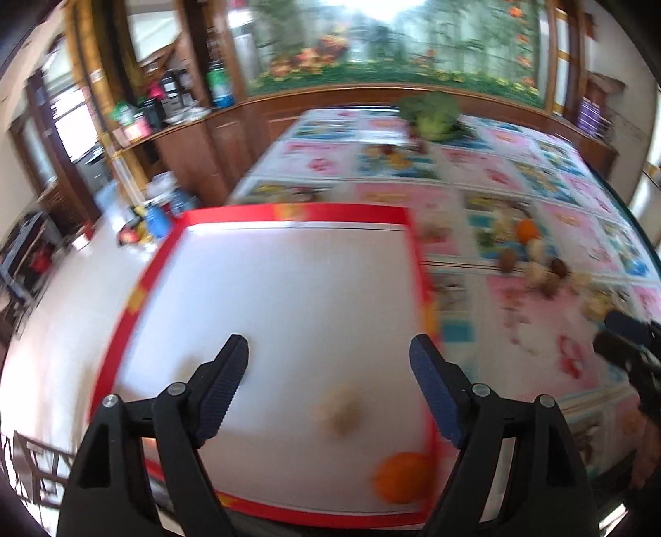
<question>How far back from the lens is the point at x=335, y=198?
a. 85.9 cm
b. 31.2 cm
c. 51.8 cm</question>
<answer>b</answer>
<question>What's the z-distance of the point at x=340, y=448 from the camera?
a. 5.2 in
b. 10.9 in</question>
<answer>a</answer>
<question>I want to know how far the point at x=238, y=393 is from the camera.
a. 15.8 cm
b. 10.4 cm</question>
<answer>a</answer>
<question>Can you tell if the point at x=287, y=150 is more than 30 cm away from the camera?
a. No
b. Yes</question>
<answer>b</answer>
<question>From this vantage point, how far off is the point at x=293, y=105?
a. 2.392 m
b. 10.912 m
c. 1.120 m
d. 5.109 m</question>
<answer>c</answer>
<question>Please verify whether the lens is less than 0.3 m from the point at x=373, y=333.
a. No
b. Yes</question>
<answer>b</answer>
